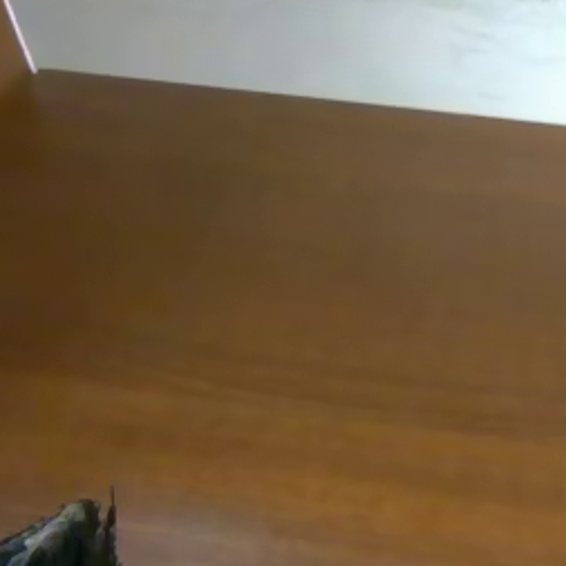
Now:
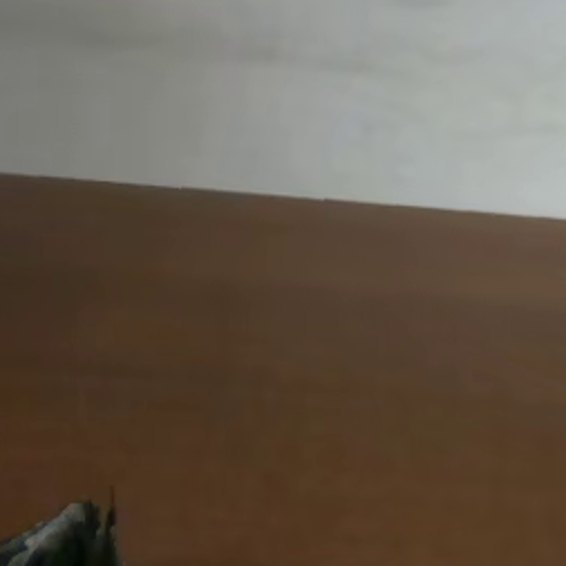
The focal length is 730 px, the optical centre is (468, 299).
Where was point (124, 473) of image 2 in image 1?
[320, 318]
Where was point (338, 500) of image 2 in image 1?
[453, 340]
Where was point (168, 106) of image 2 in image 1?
[306, 33]
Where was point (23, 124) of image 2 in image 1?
[193, 45]
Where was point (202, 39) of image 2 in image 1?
out of view
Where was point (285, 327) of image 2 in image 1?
[407, 220]
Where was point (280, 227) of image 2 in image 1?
[394, 134]
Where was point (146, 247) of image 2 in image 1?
[298, 151]
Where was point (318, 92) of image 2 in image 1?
[424, 25]
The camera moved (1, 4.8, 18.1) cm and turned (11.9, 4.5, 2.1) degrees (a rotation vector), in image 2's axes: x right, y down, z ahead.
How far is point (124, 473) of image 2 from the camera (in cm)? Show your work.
Same point in image 1: (320, 318)
Lens distortion: small
Without the rotation = (320, 318) rotated by (-11.9, -4.5, -2.1) degrees = (258, 482)
Disparity in x = 258 - 124 = 134 px
Pixels from centre = 258 - 468 = -210 px
Depth = (focal length · move right - pixels from centre · move ahead) / disparity = (730 · 1 - (-210) · 18.1) / 134 = (730 - (-3801)) / 134 = 4531 / 134 = 33.8 cm
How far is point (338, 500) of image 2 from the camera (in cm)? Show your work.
Same point in image 1: (453, 340)
Lens distortion: small
Without the rotation = (453, 340) rotated by (-11.9, -4.5, -2.1) degrees = (398, 498)
Disparity in x = 398 - 338 = 60 px
Pixels from centre = 398 - 468 = -70 px
Depth = (focal length · move right - pixels from centre · move ahead) / disparity = (730 · 1 - (-70) · 18.1) / 60 = (730 - (-1267)) / 60 = 1997 / 60 = 33.3 cm
